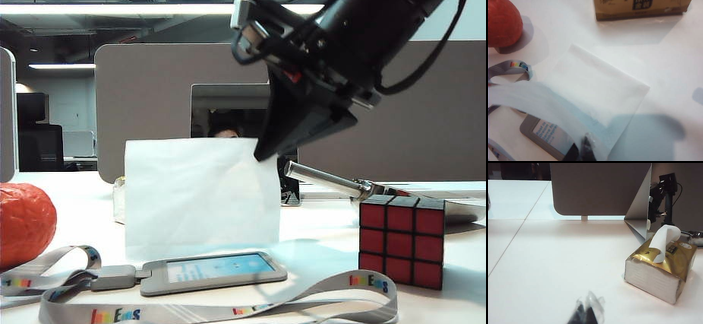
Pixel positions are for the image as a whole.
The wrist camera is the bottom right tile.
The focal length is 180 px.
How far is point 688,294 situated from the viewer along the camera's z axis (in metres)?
0.320

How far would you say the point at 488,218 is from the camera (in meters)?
0.598

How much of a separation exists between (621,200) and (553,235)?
0.248m

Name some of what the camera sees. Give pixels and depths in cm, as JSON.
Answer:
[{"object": "white tuft", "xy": [663, 241], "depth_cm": 29.8}]

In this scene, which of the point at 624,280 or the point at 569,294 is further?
the point at 624,280

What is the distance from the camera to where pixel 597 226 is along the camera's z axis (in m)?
0.582

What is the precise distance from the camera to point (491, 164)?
108.45 inches

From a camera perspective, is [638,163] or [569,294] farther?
[638,163]

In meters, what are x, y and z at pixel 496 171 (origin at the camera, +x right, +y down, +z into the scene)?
(-1.541, -1.136, 2.802)

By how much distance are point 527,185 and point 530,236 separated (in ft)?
2.199

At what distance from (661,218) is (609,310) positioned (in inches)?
11.09

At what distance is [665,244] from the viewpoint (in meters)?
0.296

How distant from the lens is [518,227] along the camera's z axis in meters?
0.549

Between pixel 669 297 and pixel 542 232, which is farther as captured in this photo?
pixel 542 232

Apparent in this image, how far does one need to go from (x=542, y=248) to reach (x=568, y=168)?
25.0 centimetres

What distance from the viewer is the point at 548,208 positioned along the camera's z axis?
0.716m

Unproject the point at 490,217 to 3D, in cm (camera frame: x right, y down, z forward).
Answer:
(-35.3, -8.8, 60.8)

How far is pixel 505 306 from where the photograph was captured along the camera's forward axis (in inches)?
11.37
